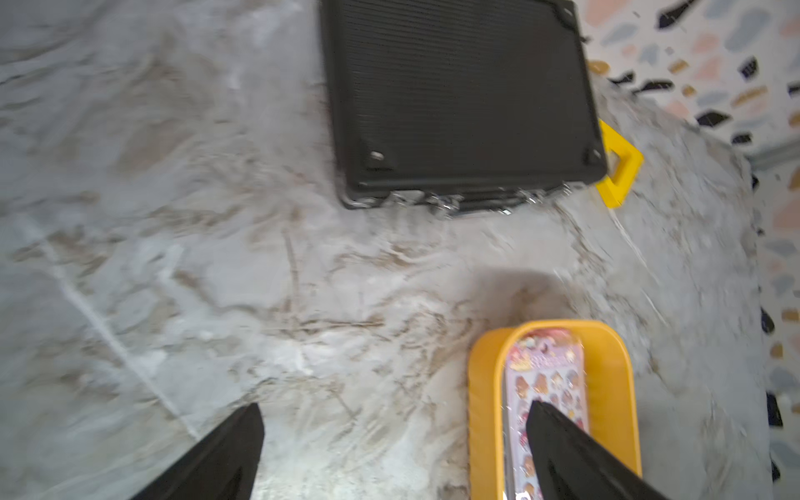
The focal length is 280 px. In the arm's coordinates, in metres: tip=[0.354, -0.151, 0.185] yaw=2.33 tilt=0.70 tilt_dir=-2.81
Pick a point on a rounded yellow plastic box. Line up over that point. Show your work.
Rounded yellow plastic box: pixel (606, 361)
Where the gripper would land: (333, 350)
Offset right in the picture ≈ 0.283 m
Offset up in the picture ≈ -0.019 m
Picture right, in the arm's axes = (cos(yaw), sin(yaw)) = (cos(2.33), sin(2.33)) = (-0.688, 0.725)
Picture up, in the arm's axes = (-sin(yaw), cos(yaw)) = (-0.725, -0.688)
Move = offset right × picture right + offset up × picture up = 0.283 × (-0.688, 0.725) + (-0.019) × (-0.725, -0.688) = (-0.181, 0.218) m
Goal = tip + move = (0.354, -0.151) + (-0.181, 0.218) = (0.173, 0.067) m
Distance to move = √((-0.181)² + 0.218²) = 0.283 m
Lined up before the move (within 0.02 m)? 0.283 ≥ 0.02, so no
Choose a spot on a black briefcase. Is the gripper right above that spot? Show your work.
Black briefcase: pixel (465, 126)
Where the gripper would land: (333, 350)
Offset right in the picture ≈ 0.103 m
Offset up in the picture ≈ 0.185 m
Picture right, in the arm's axes = (cos(yaw), sin(yaw)) = (cos(2.33), sin(2.33)) = (-0.688, 0.725)
Picture up, in the arm's axes = (-sin(yaw), cos(yaw)) = (-0.725, -0.688)
Move = offset right × picture right + offset up × picture up = 0.103 × (-0.688, 0.725) + 0.185 × (-0.725, -0.688) = (-0.205, -0.053) m
Goal = tip + move = (0.354, -0.151) + (-0.205, -0.053) = (0.149, -0.204) m
Distance to move = √((-0.205)² + (-0.053)²) = 0.212 m
Lined up (within 0.02 m)? 0.212 ≥ 0.02, so no
